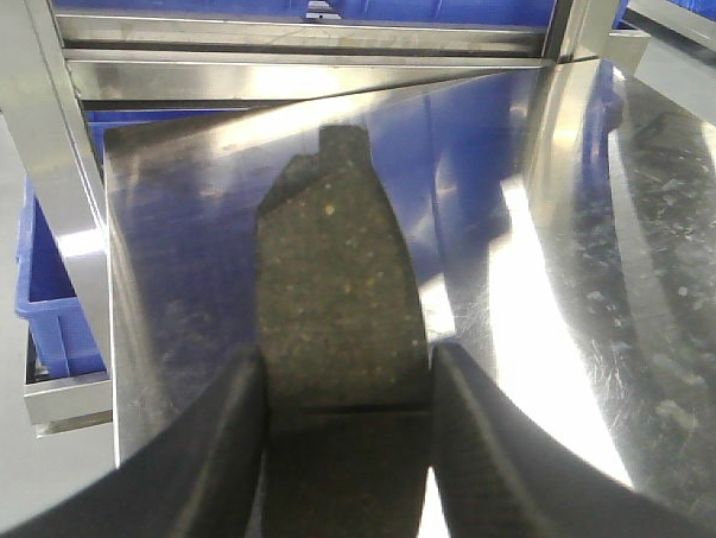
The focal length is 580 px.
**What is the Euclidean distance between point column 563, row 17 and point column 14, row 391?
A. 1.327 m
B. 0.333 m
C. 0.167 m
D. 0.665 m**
A

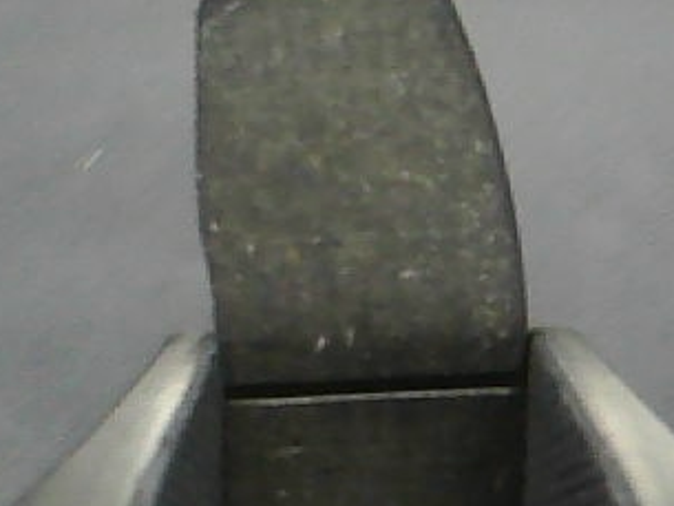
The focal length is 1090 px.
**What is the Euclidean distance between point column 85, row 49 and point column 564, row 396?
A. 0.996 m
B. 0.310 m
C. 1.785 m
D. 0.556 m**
D

